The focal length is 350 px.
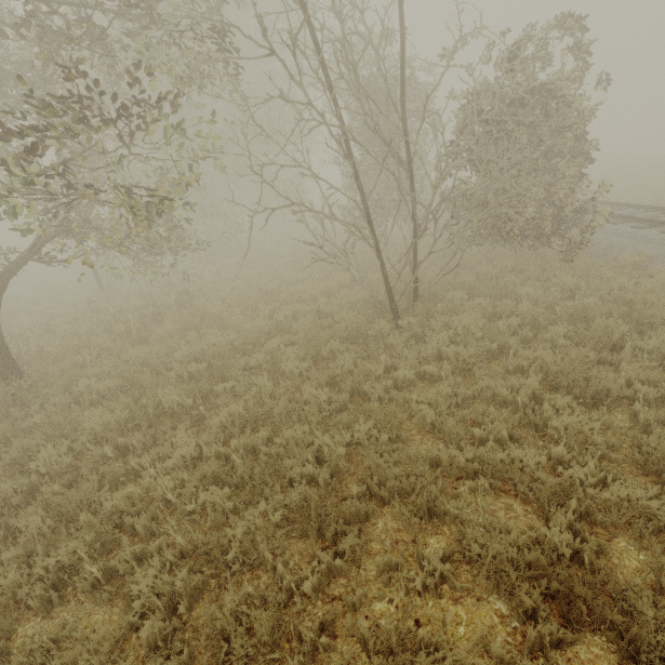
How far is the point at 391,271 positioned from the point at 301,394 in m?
6.42

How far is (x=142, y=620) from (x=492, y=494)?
157 inches

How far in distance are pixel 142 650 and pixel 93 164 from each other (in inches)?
482

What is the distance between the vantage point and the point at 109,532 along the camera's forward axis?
4.23m

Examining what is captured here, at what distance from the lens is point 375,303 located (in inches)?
350

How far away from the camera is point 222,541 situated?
11.5ft

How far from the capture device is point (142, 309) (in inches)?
463

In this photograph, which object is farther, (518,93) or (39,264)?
(39,264)

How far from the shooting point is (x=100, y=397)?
23.1ft

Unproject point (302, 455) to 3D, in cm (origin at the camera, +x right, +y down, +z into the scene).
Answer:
(-41, 169, 474)

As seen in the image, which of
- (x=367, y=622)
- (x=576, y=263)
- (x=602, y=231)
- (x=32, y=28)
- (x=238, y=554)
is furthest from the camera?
(x=602, y=231)

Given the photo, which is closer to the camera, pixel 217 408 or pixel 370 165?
pixel 217 408

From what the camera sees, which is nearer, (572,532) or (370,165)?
(572,532)

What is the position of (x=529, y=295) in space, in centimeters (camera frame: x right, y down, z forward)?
(462, -86, 811)

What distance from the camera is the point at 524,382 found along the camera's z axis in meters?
5.35

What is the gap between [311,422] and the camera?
202 inches

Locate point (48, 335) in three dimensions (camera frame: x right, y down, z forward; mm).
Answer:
(-8327, 98, 10146)

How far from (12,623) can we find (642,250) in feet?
43.5

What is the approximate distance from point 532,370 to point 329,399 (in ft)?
11.1

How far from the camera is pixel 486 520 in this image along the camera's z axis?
3.87m

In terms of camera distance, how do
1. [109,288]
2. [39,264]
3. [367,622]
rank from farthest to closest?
[39,264], [109,288], [367,622]

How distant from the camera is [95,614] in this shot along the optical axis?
358 cm

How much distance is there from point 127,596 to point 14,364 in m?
6.63
